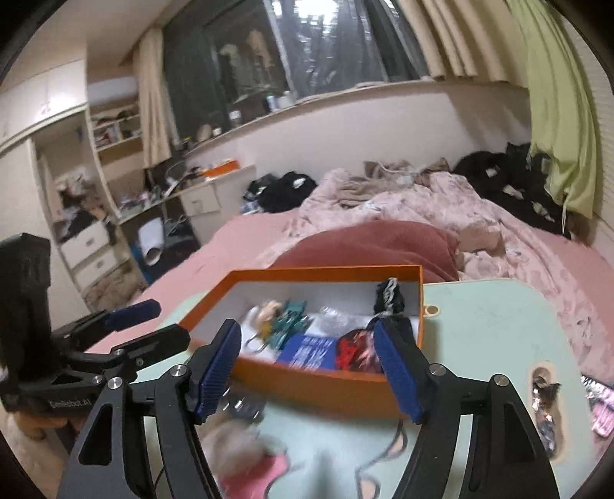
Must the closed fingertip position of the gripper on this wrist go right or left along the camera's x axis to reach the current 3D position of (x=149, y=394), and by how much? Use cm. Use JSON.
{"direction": "left", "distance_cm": 5.7}

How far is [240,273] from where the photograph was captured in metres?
0.309

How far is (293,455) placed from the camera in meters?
0.140

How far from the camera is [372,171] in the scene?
1143 millimetres

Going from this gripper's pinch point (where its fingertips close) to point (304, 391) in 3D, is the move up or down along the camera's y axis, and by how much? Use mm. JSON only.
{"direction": "down", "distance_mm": 65}

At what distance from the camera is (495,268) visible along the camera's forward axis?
42.8 cm

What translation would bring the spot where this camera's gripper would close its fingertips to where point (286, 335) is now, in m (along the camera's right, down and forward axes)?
(-0.024, 0.045, 0.113)

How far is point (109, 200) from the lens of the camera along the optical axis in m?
1.259

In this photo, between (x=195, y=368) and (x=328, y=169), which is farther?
(x=328, y=169)

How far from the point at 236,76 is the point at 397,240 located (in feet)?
5.909

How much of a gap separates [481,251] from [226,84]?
193.4 centimetres

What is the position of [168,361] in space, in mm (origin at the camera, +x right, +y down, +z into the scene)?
(-196, 145, 270)

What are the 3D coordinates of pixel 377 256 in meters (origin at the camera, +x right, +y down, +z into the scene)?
(0.103, -0.004, 0.337)

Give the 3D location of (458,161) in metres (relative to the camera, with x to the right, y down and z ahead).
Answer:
(0.761, -0.493, 0.936)

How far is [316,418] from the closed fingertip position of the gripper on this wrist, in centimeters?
10.7

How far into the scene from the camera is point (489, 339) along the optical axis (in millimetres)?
174

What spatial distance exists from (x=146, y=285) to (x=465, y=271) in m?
2.017

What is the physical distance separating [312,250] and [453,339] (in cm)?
26.1

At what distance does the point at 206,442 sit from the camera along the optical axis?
132mm

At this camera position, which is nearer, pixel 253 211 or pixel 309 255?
pixel 309 255

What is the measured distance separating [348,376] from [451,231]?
0.492 meters

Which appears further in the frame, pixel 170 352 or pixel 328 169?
pixel 328 169

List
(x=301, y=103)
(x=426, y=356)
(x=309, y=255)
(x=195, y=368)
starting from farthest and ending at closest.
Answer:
1. (x=301, y=103)
2. (x=309, y=255)
3. (x=426, y=356)
4. (x=195, y=368)

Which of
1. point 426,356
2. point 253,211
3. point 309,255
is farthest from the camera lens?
point 253,211

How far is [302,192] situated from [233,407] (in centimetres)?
121.5

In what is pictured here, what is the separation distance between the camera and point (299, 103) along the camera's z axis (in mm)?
1192

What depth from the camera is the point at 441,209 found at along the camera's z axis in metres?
0.542
